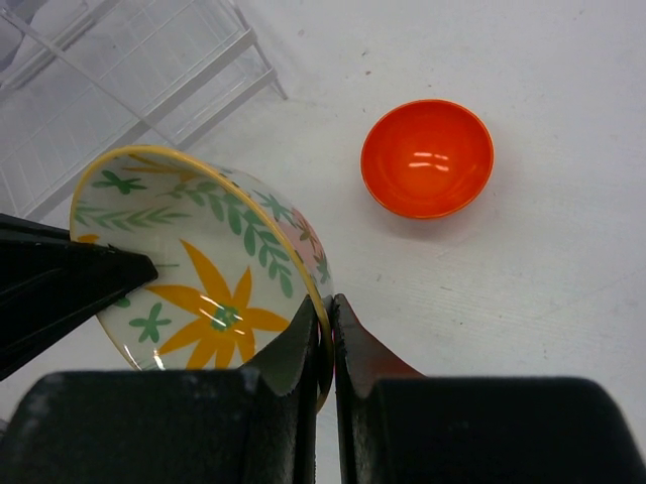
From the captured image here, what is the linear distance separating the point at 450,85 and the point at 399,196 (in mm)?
142

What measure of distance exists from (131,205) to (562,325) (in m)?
0.334

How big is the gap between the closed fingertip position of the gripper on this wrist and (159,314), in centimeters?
8.8

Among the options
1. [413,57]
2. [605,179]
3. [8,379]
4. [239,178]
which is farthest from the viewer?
[8,379]

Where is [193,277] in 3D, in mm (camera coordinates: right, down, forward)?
(-65, 14, 188)

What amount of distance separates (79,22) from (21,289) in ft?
1.725

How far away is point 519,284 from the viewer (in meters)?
0.347

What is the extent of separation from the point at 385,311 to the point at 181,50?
421 mm

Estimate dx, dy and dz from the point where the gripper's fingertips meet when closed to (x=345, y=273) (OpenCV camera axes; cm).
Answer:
(1.5, 0.7, 23.9)

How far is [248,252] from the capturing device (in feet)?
0.584

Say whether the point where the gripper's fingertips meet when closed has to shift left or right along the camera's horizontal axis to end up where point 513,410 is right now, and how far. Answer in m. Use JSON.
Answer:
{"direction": "right", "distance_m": 0.016}

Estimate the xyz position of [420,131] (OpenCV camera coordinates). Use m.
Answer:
(0.081, -0.107, 0.362)

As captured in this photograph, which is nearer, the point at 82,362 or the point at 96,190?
the point at 96,190

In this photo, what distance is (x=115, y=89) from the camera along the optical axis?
20.58 inches

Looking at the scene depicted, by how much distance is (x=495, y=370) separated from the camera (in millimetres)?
336

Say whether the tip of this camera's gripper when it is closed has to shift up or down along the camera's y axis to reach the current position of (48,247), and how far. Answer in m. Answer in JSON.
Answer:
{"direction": "up", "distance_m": 0.018}

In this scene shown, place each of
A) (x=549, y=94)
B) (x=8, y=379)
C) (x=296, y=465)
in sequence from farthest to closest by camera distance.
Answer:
(x=8, y=379) → (x=549, y=94) → (x=296, y=465)

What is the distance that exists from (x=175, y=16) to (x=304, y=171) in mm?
308

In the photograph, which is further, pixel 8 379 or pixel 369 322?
pixel 8 379

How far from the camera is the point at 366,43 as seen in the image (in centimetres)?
44.5

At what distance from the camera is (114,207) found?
0.163 metres

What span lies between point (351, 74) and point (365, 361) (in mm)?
416

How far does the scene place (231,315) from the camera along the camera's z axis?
0.189m

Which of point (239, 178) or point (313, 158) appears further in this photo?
point (313, 158)

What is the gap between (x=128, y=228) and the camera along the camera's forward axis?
6.82 inches

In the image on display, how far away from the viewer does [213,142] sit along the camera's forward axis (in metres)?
0.467

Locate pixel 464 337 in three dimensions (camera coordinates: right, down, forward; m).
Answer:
(0.117, 0.078, 0.348)
